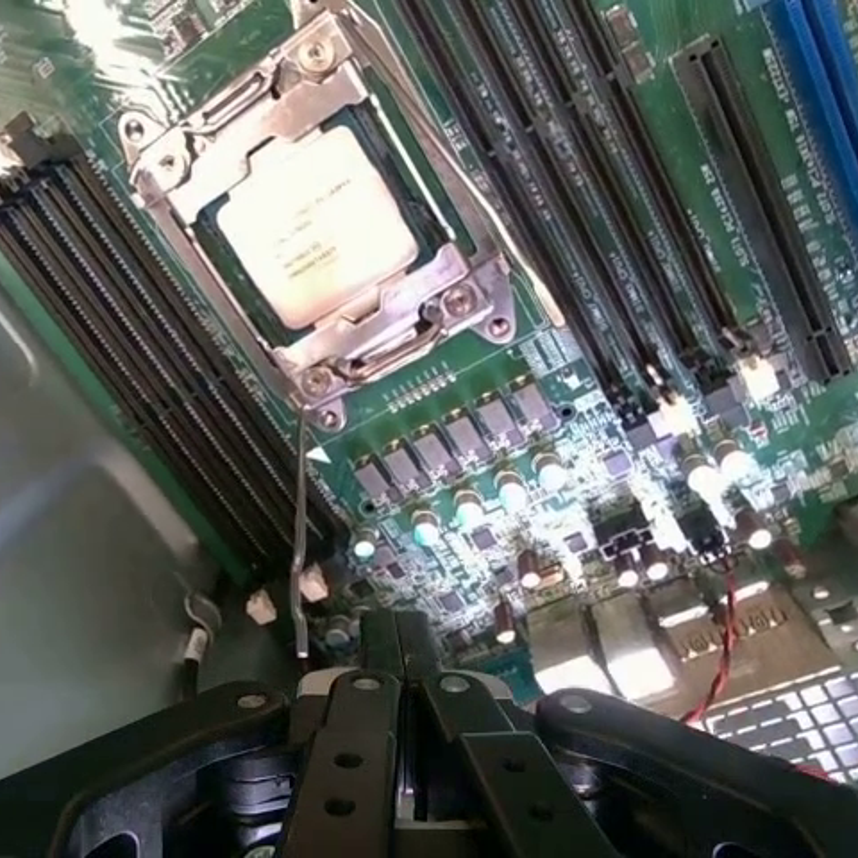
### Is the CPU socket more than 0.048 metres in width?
yep

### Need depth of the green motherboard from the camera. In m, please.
The camera is separated from the green motherboard by 0.172 metres.

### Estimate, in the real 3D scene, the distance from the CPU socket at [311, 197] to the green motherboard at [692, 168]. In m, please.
The Euclidean distance from the CPU socket at [311, 197] to the green motherboard at [692, 168] measures 0.095 metres.

